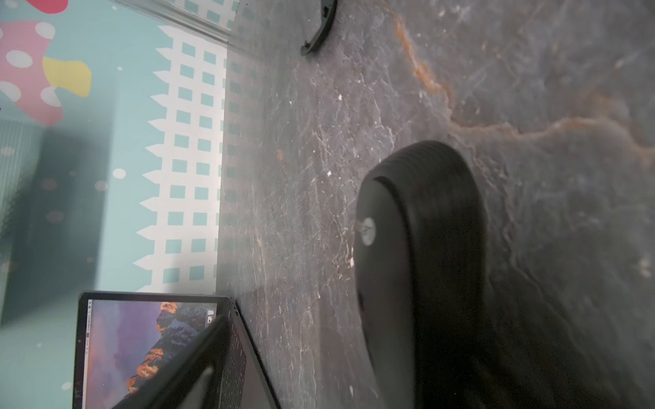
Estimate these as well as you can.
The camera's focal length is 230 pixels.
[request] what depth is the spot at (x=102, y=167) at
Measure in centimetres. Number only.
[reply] 48.3
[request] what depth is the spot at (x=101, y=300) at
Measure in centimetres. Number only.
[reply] 33.2
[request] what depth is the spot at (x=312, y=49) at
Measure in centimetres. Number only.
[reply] 20.2
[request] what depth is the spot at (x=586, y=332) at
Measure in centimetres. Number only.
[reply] 6.4
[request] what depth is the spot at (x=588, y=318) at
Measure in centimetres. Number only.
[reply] 6.4
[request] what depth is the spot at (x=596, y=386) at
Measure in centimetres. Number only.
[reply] 6.2
